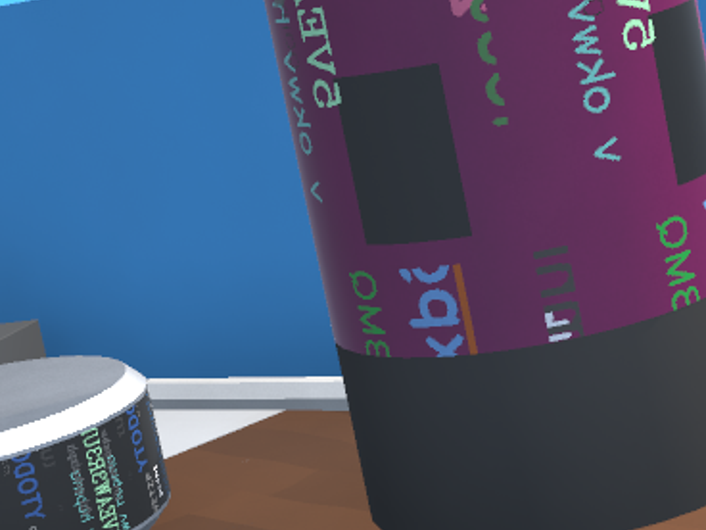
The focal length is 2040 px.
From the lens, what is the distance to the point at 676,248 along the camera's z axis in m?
0.401

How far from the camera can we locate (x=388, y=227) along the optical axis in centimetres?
40.1

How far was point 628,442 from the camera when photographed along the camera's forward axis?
0.400 m

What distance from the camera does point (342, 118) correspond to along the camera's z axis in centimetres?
40.1

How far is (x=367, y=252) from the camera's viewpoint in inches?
16.02

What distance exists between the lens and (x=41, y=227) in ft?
2.007

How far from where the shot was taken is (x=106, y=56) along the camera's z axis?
582mm

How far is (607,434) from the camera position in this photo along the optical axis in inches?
15.72
